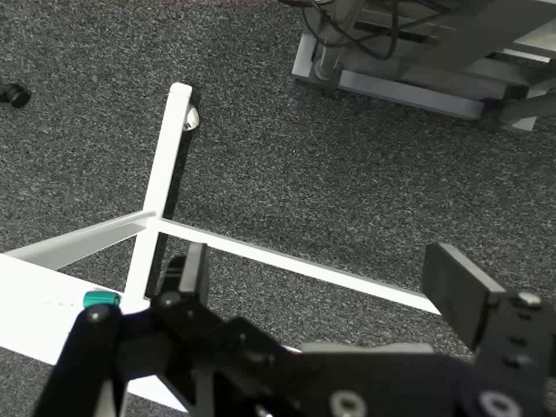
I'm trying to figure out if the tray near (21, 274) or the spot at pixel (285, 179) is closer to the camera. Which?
the tray near (21, 274)

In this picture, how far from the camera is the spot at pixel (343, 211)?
116.2 cm

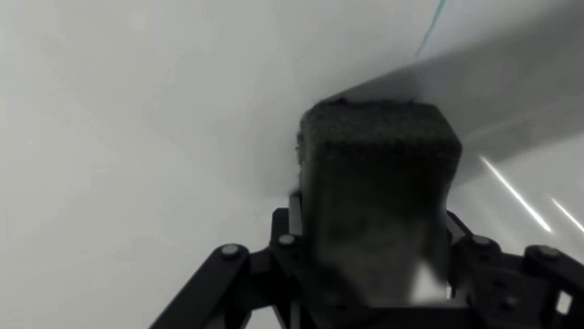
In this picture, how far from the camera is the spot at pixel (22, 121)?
12.5 cm

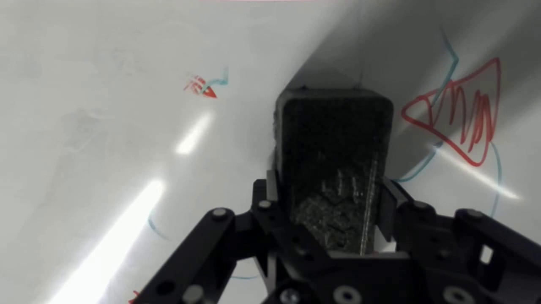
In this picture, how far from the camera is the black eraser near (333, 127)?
13.1 cm

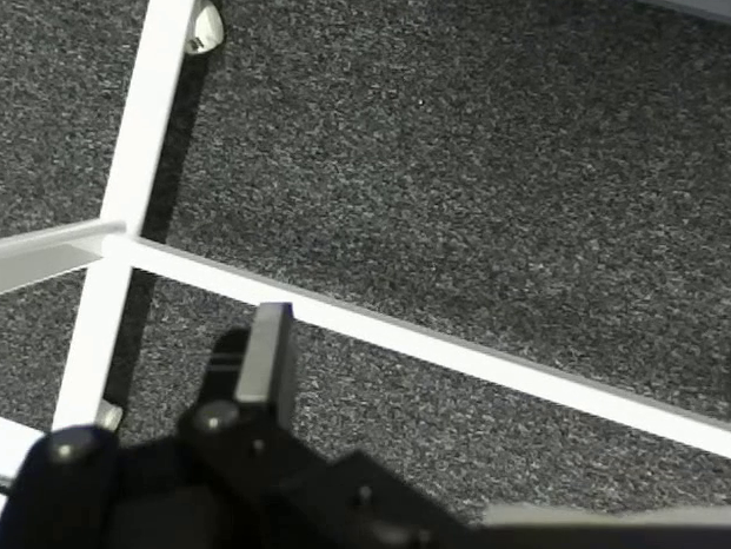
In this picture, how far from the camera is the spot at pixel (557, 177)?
107.6 cm

